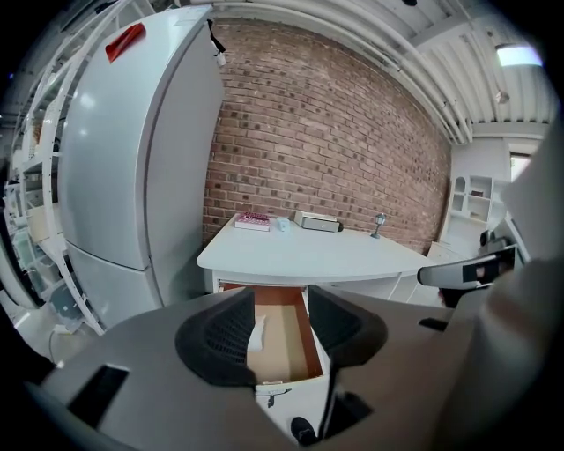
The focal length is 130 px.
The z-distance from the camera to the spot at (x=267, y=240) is 49.4cm.
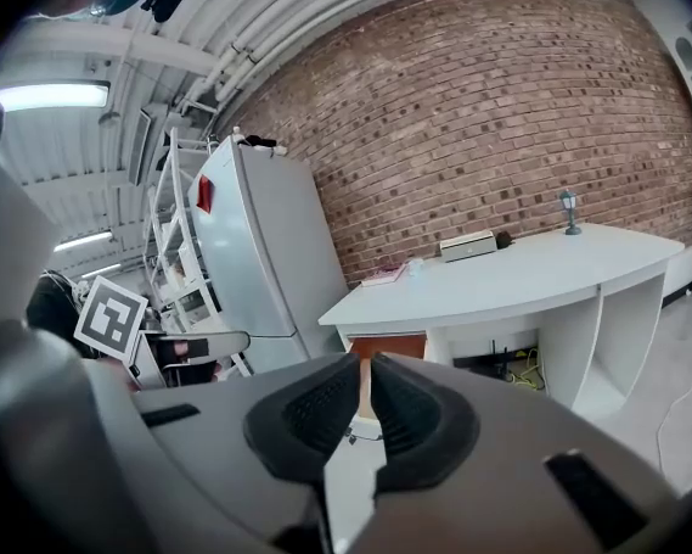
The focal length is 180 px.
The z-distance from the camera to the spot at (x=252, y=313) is 78.8cm.
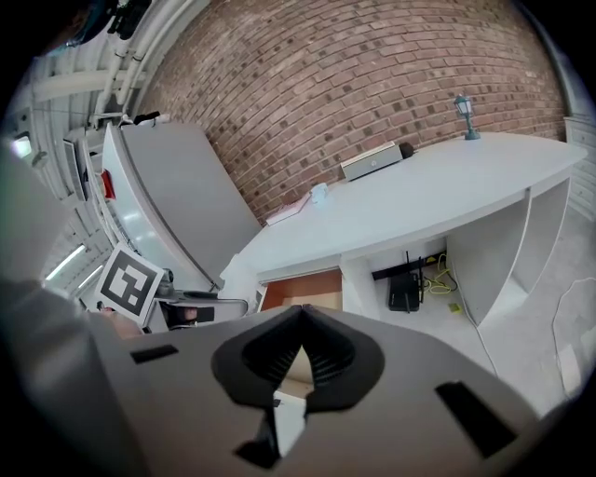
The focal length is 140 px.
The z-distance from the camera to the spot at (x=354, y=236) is 22.2cm.
